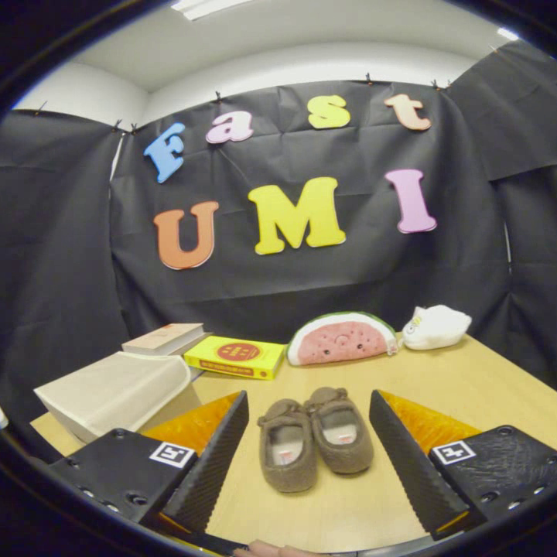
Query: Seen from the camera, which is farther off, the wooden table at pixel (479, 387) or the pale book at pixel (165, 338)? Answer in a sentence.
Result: Between the wooden table at pixel (479, 387) and the pale book at pixel (165, 338), the one lying at greater depth is the pale book.
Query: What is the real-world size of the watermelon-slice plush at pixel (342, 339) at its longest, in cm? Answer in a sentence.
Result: Measured along its longest side, the watermelon-slice plush at pixel (342, 339) is about 27.5 centimeters.
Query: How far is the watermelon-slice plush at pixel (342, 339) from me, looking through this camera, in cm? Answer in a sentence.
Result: The z-distance from the camera to the watermelon-slice plush at pixel (342, 339) is 63.1 centimeters.
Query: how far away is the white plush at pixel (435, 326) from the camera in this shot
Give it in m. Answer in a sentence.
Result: Measured from the camera, the white plush at pixel (435, 326) is 0.587 meters away.
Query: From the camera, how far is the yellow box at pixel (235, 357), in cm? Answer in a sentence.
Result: Relative to the camera, the yellow box at pixel (235, 357) sits at a depth of 61.8 centimeters.
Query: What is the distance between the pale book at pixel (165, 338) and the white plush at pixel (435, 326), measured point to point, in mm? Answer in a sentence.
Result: The pale book at pixel (165, 338) and the white plush at pixel (435, 326) sit about 775 millimeters from each other.
